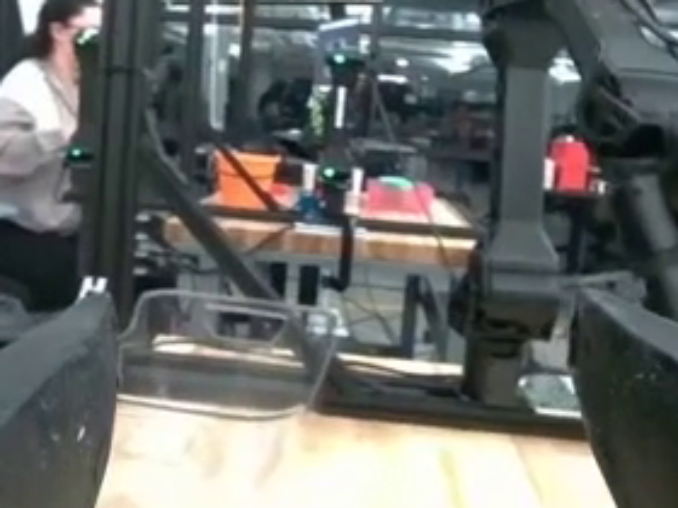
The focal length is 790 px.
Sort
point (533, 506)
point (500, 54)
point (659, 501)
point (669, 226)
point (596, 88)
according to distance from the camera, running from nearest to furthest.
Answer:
point (659, 501)
point (669, 226)
point (596, 88)
point (533, 506)
point (500, 54)

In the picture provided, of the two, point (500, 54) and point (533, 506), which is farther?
point (500, 54)

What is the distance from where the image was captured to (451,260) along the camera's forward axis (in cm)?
173.6

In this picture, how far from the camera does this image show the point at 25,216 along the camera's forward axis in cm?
222.8

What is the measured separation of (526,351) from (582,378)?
645 millimetres

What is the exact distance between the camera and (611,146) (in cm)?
48.6

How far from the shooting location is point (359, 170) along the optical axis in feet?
6.895

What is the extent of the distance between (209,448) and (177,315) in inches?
8.32

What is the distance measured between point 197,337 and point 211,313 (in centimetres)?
2.7

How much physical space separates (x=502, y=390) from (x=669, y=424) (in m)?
0.661

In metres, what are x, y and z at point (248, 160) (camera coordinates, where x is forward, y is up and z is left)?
(2.083, 0.250, 0.244)

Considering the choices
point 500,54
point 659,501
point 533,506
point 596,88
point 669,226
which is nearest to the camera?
point 659,501

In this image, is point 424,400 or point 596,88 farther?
point 424,400

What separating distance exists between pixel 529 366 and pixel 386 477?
215mm

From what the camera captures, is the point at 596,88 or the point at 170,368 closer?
the point at 596,88

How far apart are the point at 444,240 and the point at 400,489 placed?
1.218m

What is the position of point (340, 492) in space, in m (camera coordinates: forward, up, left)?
(0.586, -0.172, 0.000)

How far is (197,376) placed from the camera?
70.7cm

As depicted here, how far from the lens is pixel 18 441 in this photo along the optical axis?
0.073 m

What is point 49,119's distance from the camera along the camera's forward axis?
2152 mm

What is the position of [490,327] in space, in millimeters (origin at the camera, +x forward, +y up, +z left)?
(715, -64, -132)

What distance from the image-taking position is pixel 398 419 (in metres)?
0.731

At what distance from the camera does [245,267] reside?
71.2 centimetres
